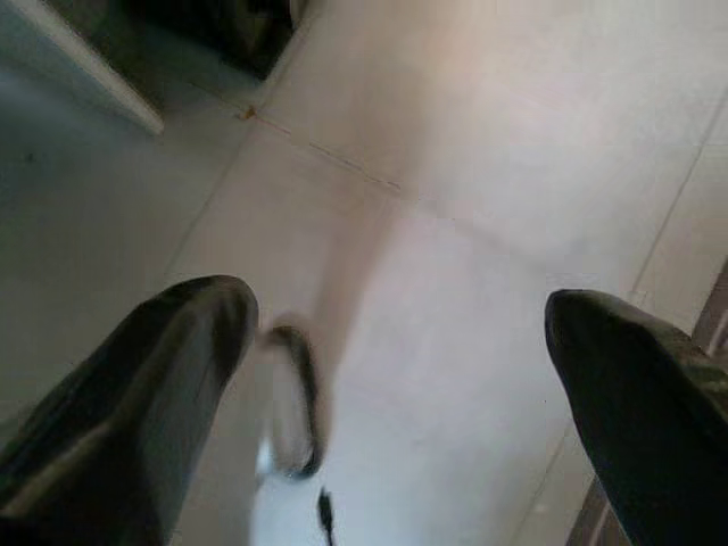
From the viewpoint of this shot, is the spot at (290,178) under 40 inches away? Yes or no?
yes
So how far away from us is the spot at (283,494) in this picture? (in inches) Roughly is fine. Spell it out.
twenty-four inches
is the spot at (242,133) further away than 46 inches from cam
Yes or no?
no
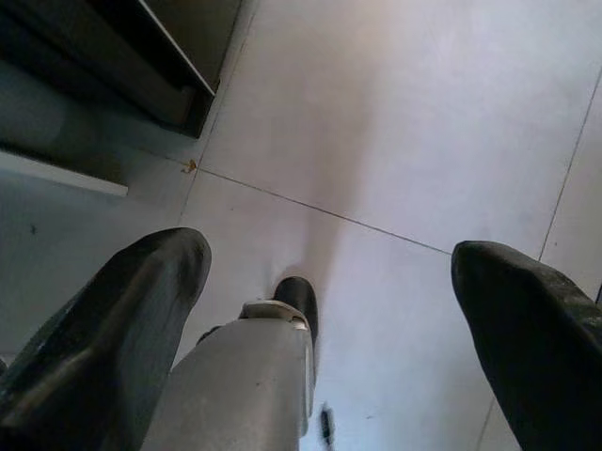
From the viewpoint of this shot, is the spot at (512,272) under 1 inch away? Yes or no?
no
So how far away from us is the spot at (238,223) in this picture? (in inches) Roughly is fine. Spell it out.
twenty-five inches
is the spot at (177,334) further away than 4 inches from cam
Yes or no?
no
